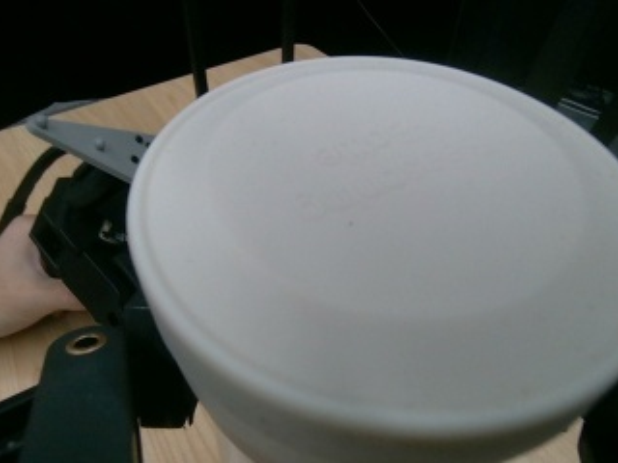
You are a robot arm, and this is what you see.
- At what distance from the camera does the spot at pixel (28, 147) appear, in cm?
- 41.9 cm.
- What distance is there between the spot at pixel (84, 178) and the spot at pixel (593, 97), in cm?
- 192.5 cm.
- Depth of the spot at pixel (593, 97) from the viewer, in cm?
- 163.5 cm.
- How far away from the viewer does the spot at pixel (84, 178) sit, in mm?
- 245 mm.
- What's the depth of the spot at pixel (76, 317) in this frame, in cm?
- 31.8 cm.
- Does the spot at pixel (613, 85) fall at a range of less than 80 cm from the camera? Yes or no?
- No.
